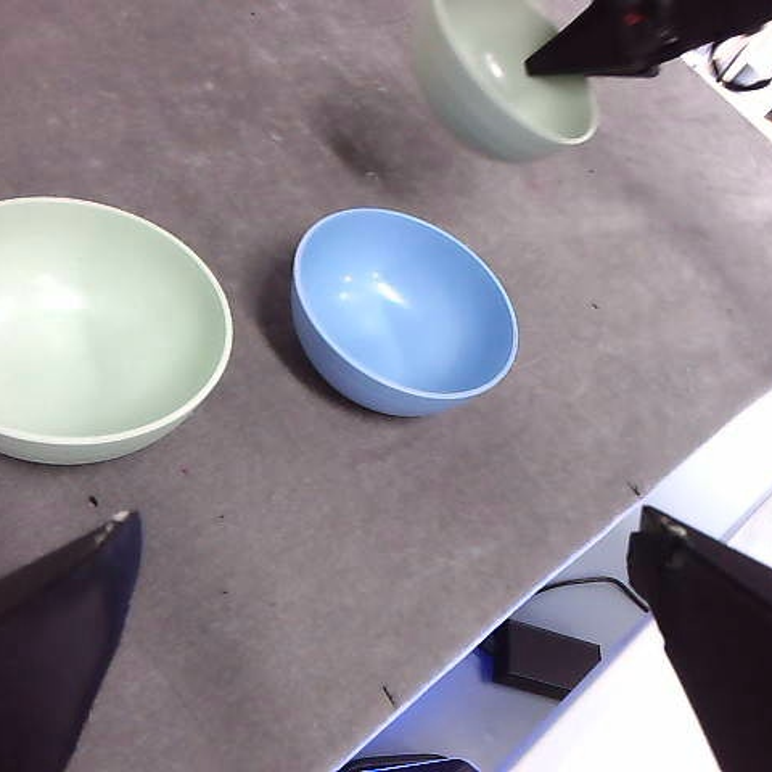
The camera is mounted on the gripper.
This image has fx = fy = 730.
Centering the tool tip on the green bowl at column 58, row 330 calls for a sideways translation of 17 cm left.
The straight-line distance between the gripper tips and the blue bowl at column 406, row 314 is 35 cm.
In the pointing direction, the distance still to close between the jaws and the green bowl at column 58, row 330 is 24 cm.
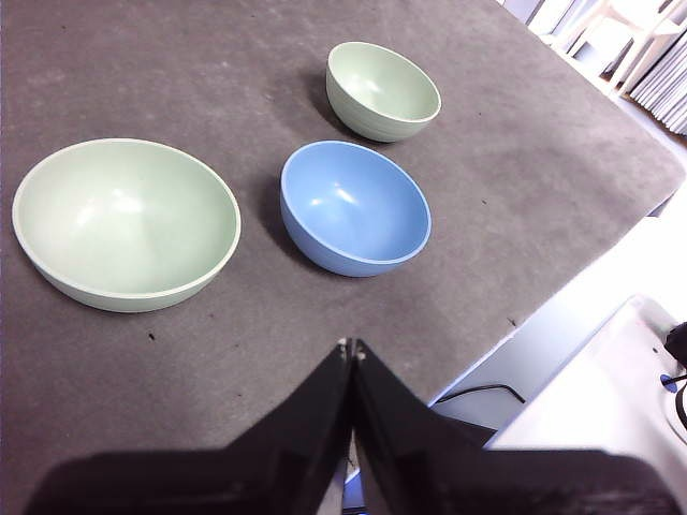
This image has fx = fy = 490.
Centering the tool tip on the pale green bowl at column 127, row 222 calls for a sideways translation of 17 cm left.
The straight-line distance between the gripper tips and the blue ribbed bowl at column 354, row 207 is 35 cm.
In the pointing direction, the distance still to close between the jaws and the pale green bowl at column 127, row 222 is 25 cm.
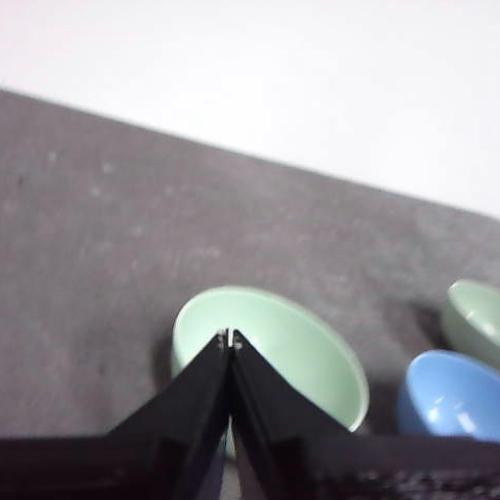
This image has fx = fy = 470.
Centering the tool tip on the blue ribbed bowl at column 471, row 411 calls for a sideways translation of 21 cm right.
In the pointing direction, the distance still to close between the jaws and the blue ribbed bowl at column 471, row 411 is 22 cm.
